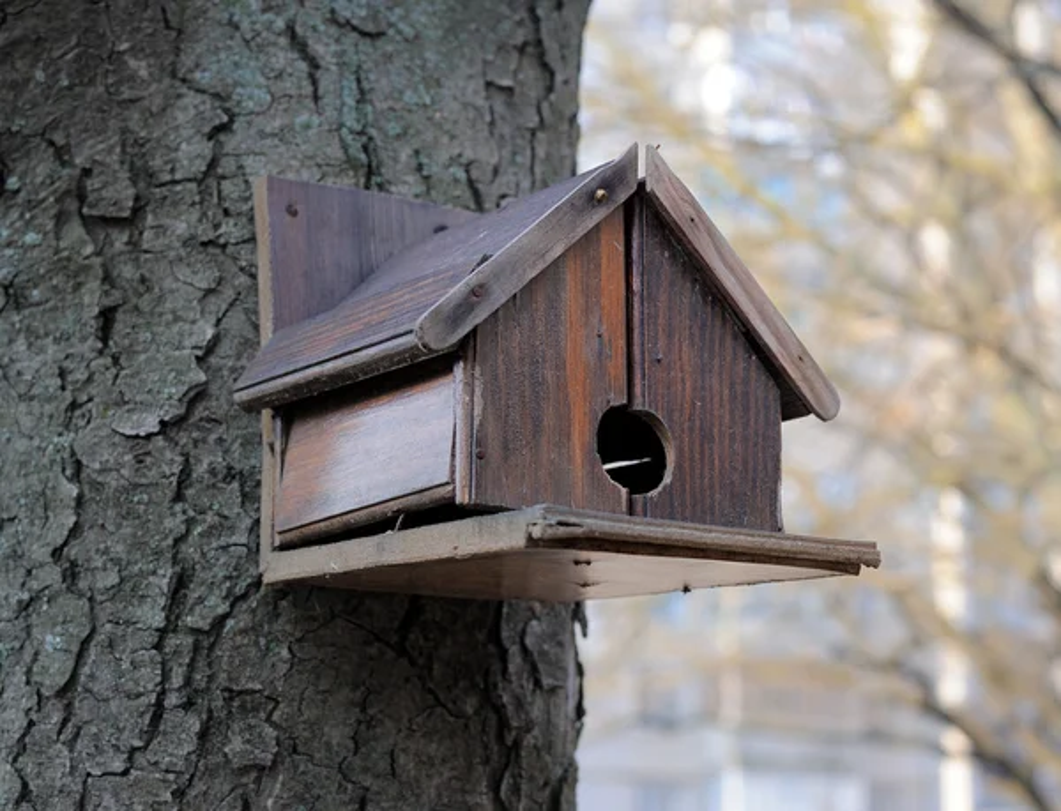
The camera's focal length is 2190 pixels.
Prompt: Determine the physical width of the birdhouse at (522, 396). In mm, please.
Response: ~180 mm

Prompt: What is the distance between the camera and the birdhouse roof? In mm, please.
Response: ~890 mm

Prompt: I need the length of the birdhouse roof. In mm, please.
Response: ~210 mm

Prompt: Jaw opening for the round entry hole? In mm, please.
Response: ~42 mm

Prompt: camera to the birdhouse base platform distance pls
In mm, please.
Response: ~881 mm

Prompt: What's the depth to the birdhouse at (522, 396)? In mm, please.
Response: ~905 mm

